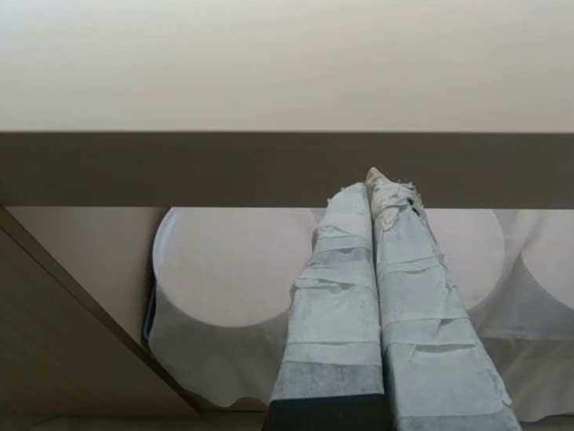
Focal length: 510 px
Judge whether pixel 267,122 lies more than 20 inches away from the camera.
Nope.
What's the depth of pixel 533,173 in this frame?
About 12.6 inches.
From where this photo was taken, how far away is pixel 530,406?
About 32.1 inches.
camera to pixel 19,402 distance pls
About 38.4 inches.
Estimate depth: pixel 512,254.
About 26.7 inches.
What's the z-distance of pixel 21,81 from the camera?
About 13.2 inches.
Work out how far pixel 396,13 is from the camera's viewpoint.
About 13.9 inches.
